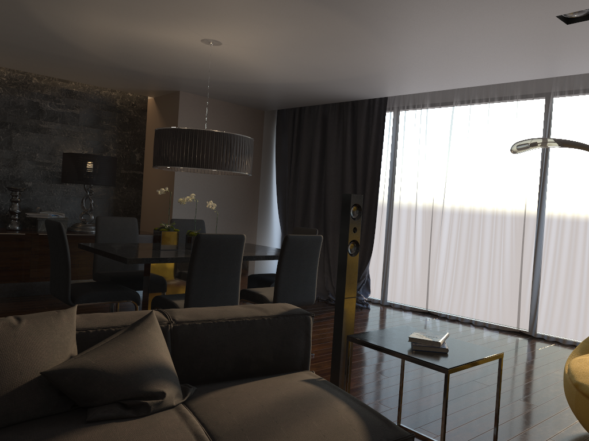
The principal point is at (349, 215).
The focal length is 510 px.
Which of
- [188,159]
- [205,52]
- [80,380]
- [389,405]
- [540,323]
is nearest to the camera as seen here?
[80,380]

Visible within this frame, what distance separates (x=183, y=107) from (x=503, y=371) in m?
4.79

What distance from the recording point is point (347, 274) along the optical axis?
280 centimetres

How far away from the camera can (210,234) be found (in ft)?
10.7

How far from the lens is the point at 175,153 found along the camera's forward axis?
12.7 ft

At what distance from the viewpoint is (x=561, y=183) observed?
502cm

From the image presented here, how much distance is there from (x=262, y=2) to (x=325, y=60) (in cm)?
126

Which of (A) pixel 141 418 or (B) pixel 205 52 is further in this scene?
(B) pixel 205 52

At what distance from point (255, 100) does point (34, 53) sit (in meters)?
2.45

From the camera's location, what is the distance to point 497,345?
4.71m

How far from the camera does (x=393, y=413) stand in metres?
2.98

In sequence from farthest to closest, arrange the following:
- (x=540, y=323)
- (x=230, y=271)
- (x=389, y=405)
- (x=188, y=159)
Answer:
(x=540, y=323) → (x=188, y=159) → (x=230, y=271) → (x=389, y=405)

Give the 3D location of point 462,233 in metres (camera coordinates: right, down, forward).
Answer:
(1.25, 0.21, 5.63)

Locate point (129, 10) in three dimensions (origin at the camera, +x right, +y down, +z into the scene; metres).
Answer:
(-1.58, -1.47, 3.63)

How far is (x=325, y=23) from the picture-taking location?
3634 millimetres

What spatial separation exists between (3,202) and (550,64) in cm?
603

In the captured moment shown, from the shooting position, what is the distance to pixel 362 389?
10.9 feet

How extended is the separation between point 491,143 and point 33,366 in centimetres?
474

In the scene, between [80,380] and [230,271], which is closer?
[80,380]

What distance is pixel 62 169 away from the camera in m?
5.98

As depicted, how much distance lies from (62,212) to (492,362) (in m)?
5.35

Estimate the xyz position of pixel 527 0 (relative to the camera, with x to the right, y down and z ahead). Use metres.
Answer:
(1.06, -1.29, 3.03)

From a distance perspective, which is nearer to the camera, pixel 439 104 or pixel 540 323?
pixel 540 323
